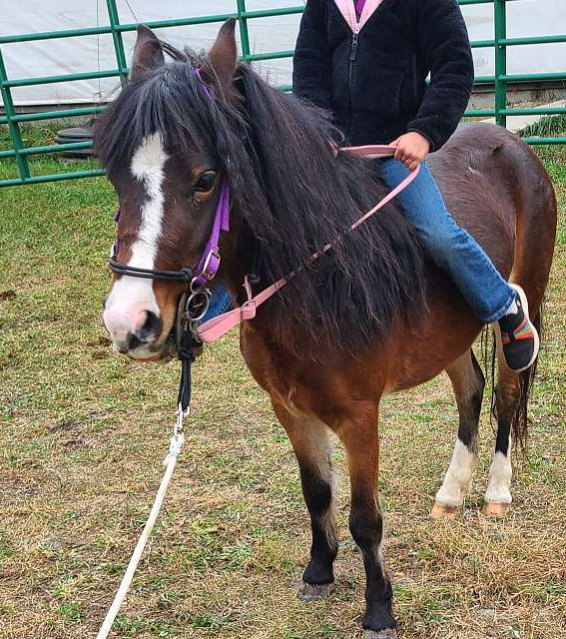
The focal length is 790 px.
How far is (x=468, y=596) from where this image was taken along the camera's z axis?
109 inches

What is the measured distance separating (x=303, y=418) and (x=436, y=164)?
1.16m

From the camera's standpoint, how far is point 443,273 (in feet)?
9.14

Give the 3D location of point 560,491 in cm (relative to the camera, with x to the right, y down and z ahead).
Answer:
(118, 73, 337)

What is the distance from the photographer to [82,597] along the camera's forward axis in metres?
2.95

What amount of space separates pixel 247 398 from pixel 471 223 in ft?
6.14

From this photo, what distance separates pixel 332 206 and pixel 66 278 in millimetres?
4565

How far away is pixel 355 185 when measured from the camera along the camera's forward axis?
2428mm

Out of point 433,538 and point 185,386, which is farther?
point 433,538

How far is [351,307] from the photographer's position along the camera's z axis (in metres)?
2.37

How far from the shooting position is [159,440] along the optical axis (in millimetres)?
4047

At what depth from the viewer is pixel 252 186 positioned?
201cm

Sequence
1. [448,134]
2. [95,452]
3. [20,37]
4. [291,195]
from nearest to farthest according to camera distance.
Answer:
1. [291,195]
2. [448,134]
3. [95,452]
4. [20,37]

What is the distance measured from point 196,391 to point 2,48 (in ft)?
24.4

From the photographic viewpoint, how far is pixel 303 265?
2223 millimetres

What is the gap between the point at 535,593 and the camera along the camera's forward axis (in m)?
2.76

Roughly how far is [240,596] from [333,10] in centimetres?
209

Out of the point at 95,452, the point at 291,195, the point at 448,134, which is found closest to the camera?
the point at 291,195

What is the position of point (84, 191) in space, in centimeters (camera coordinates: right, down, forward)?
(-208, -135, 829)

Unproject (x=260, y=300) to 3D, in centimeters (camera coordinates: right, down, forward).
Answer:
(-6, -5, 222)

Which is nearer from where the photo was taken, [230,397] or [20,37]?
[230,397]

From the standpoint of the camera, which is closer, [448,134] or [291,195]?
[291,195]

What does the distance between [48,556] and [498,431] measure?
1.98 m
